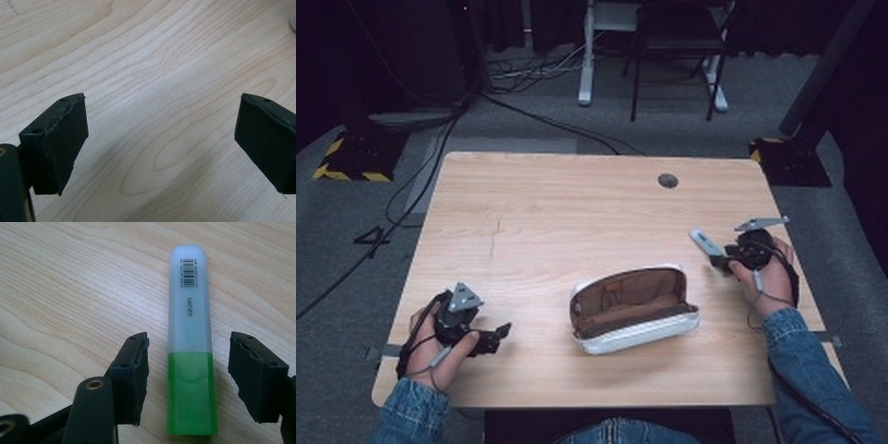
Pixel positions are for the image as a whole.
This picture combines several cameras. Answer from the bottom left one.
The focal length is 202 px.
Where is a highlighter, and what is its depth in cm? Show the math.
Pixel: (190, 342)
Opposite edges: (168, 340), (211, 340)
Apparent size = 211 - 168 = 43 px
Physical size ≈ 2.3 cm
Depth = focal length * physical size / apparent size = 202 * 2.3 / 43 = 10.8 cm
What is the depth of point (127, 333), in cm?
12.9
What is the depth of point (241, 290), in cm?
14.0
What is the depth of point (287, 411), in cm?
6.6
